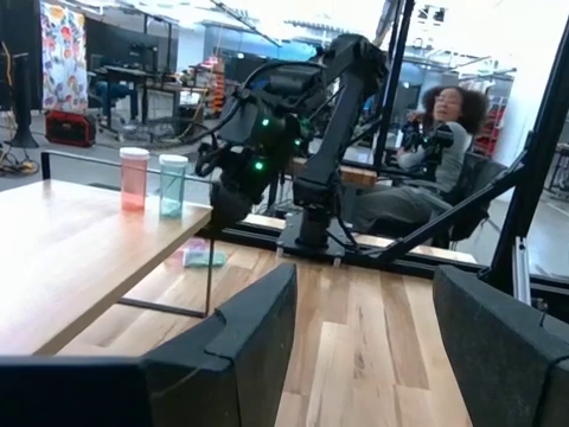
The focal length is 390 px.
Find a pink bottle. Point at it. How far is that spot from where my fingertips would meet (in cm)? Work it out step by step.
Where the fingertips would meet: pixel (373, 283), depth ≈ 11.0 cm
Pink bottle: pixel (134, 155), depth ≈ 38.6 cm
Ahead = object depth − fingertip depth = 38.6 − 11.0 = 27.6 cm
Right of the fingertips ≈ -21.6 cm
Down from the fingertips ≈ -8.0 cm
Distance = √(ahead² + right² + down²) = √(27.6² + (-21.6)² + (-8.0)²) = 35.9 cm
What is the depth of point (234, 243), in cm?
74.2
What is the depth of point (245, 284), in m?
0.602
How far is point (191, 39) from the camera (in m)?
4.647
